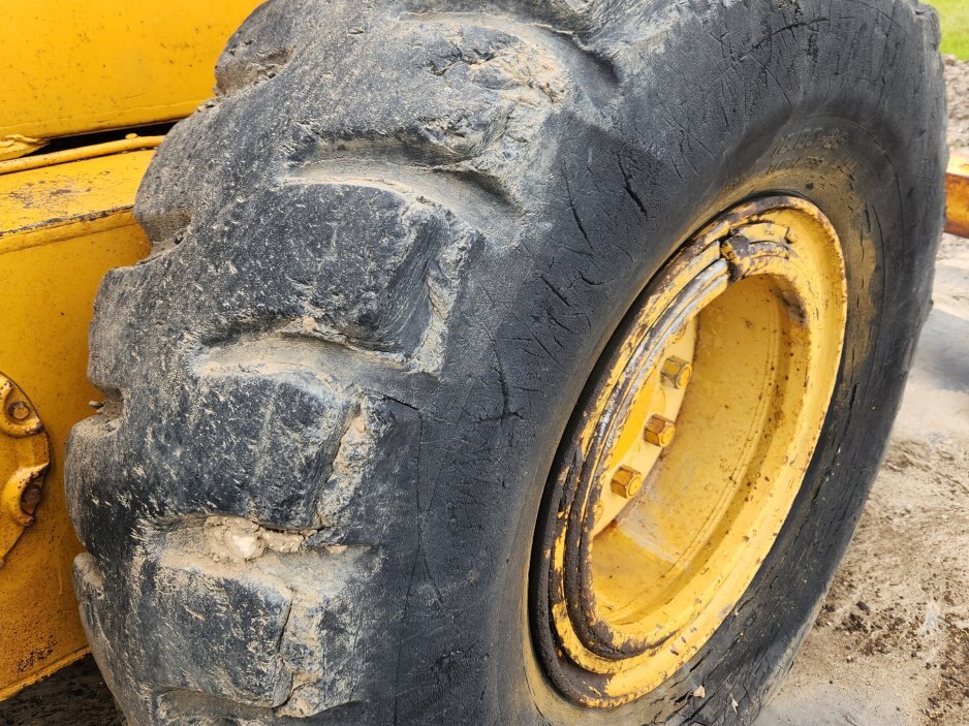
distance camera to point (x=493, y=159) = 1.26 meters
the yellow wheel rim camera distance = 1.87 meters
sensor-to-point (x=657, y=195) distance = 1.35 meters
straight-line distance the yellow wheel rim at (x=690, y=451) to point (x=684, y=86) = 0.67 meters
